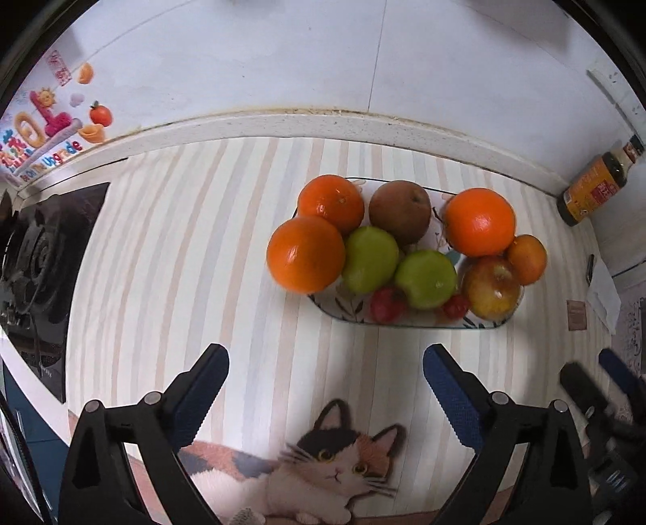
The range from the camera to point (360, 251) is 200 mm.
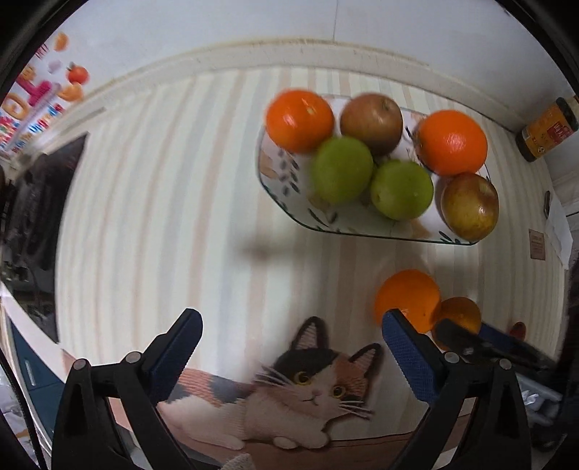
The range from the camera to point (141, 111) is 243 mm.
